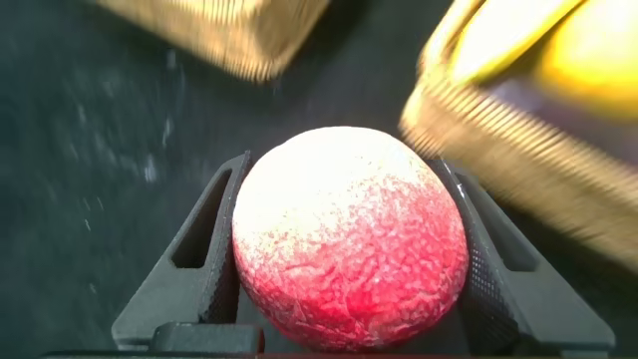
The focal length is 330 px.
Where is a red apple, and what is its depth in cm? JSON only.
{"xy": [349, 232], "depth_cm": 8.0}
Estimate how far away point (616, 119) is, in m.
0.18
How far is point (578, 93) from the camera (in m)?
0.18
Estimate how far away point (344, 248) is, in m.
0.08
